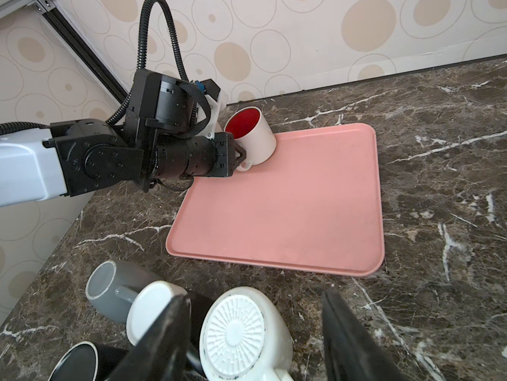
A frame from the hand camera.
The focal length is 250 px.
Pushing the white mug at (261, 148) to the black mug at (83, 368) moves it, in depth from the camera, closer
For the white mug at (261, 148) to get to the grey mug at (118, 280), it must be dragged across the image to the left.
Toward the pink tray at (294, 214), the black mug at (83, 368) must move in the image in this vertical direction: up.
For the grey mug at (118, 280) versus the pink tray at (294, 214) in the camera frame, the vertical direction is down.
